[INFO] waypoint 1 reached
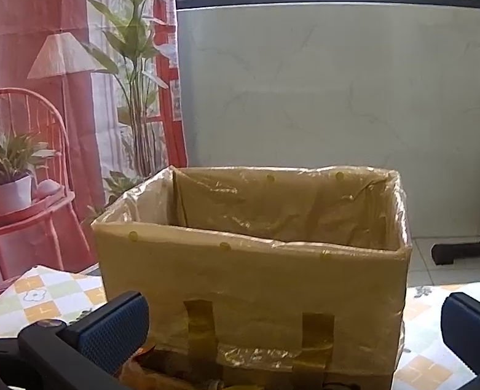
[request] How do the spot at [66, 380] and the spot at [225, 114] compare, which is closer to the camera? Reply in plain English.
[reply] It's the spot at [66, 380].
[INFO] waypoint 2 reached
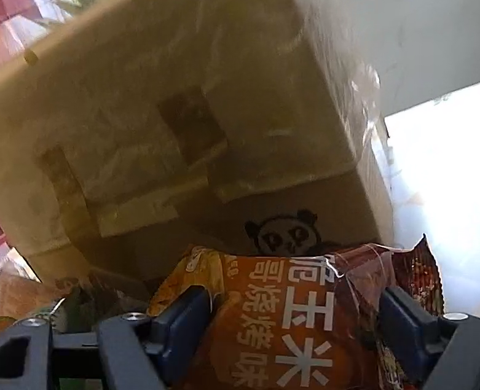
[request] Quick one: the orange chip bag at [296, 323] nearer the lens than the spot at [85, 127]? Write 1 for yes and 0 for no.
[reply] 1
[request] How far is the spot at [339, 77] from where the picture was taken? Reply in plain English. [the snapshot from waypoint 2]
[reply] Somewhere near 0.25 metres.
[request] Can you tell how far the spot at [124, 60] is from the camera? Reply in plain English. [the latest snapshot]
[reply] It's about 0.24 metres away.
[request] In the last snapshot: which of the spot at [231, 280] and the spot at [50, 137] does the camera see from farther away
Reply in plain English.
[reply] The spot at [50, 137] is the more distant one.
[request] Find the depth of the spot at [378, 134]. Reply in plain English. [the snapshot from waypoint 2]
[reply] 0.34 metres from the camera.
